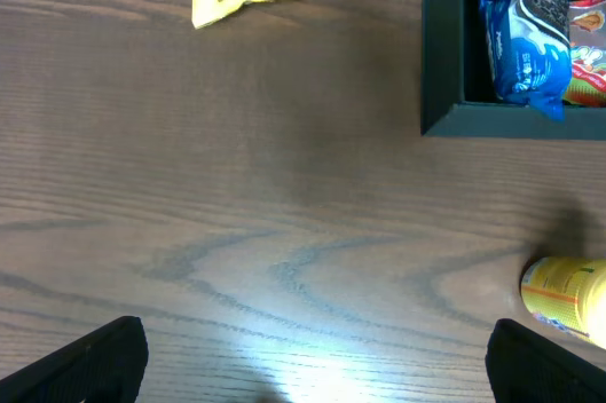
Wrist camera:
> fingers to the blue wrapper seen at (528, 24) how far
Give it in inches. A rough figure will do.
9
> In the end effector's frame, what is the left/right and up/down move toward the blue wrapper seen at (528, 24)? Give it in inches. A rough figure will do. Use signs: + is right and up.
5, 3
